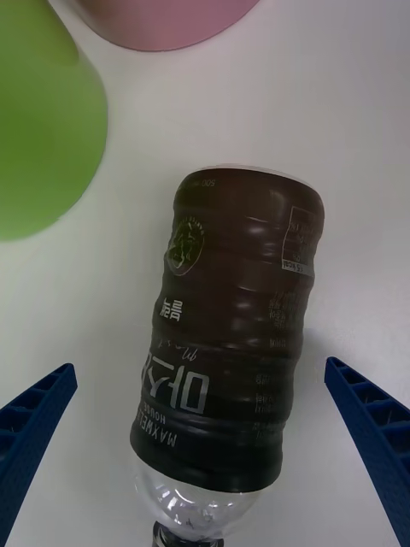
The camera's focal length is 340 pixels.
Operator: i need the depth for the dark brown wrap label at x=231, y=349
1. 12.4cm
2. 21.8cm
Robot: 1. 12.4cm
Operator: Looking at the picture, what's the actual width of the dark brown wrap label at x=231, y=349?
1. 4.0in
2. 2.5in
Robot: 2. 2.5in
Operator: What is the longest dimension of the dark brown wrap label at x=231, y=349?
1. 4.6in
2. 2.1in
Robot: 1. 4.6in
